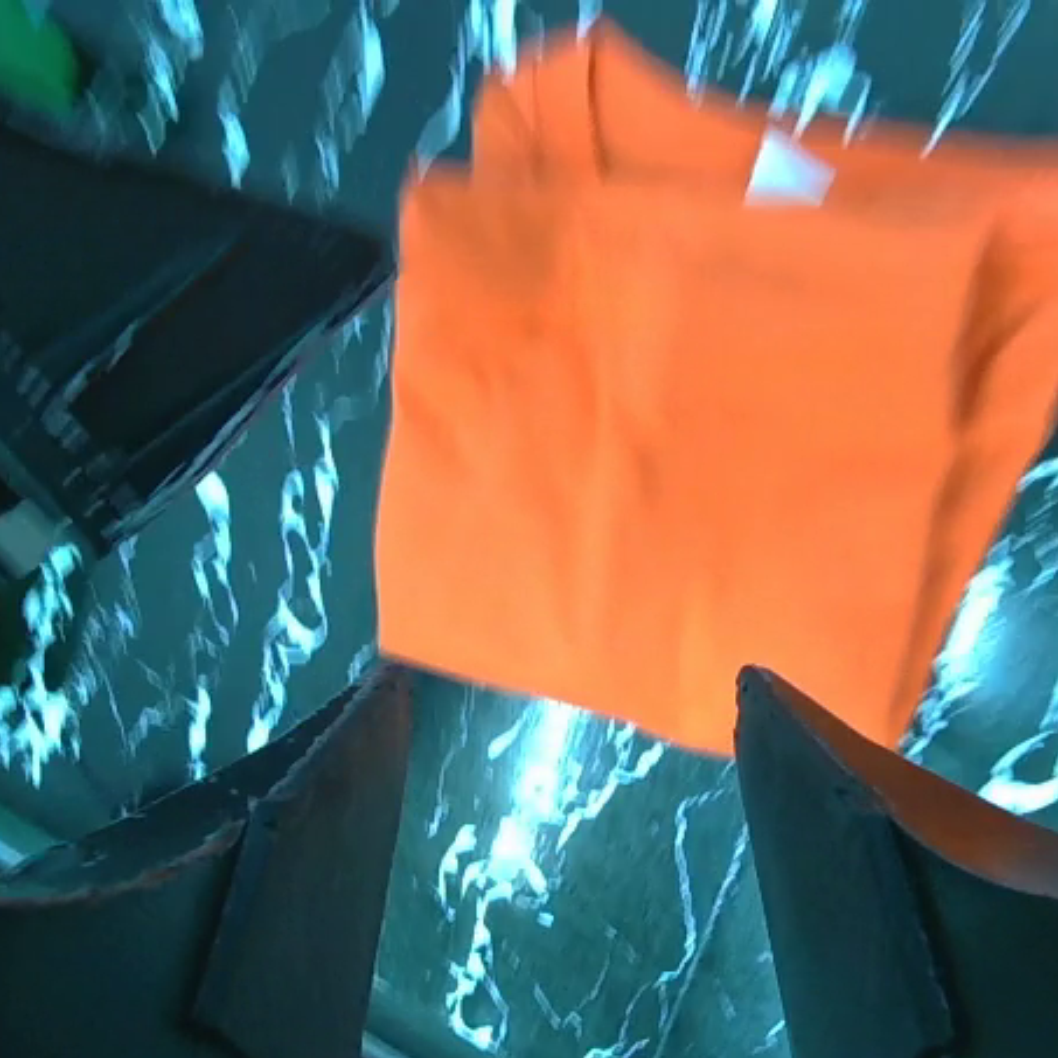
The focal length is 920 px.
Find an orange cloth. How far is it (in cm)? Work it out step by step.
Location: (715, 433)
Endpoints: (397, 332), (1026, 465)
Apparent size = √((1026 − 397)² + (465 − 332)²) = 643 px
Physical size ≈ 21.3 cm
Distance from the camera = focal length × physical size / apparent size = 920 × 21.3 / 643 = 30.5 cm
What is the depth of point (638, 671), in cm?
31.4
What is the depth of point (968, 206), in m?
0.268
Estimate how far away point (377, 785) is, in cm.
12.5
